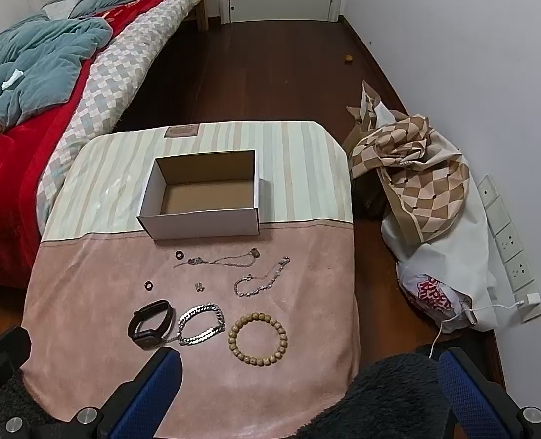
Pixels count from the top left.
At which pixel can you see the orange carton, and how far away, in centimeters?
not in frame
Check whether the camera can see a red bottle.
no
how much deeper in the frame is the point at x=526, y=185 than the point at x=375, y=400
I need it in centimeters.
31.2 cm
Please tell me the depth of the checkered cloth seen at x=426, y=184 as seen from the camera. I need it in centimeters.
83.3 cm
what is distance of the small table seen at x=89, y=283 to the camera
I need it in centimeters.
44.0 cm
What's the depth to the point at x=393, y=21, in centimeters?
125.1 cm
